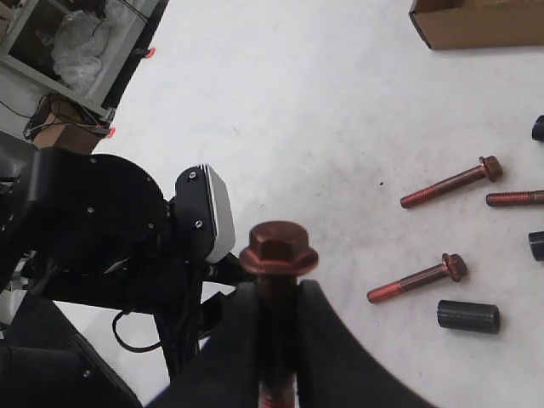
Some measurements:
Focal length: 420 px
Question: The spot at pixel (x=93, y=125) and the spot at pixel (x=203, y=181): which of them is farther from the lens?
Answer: The spot at pixel (x=93, y=125).

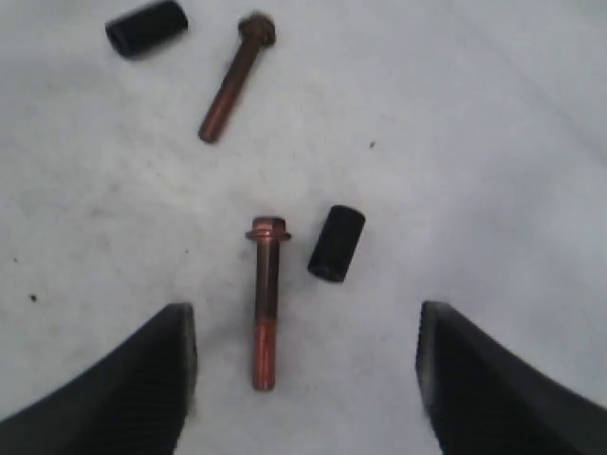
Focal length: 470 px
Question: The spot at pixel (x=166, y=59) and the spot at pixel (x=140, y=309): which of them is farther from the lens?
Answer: The spot at pixel (x=166, y=59).

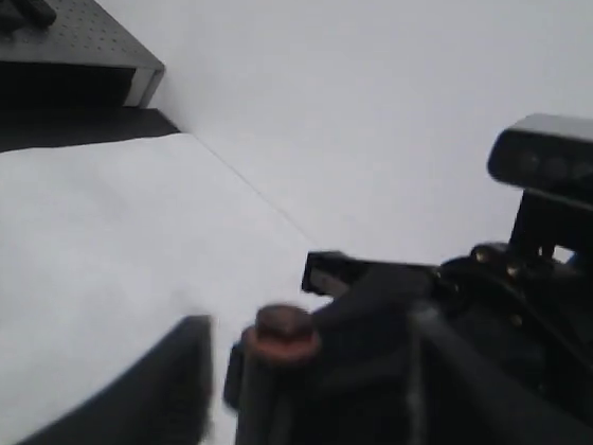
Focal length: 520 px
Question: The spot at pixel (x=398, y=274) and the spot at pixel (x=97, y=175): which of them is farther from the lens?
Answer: The spot at pixel (x=97, y=175).

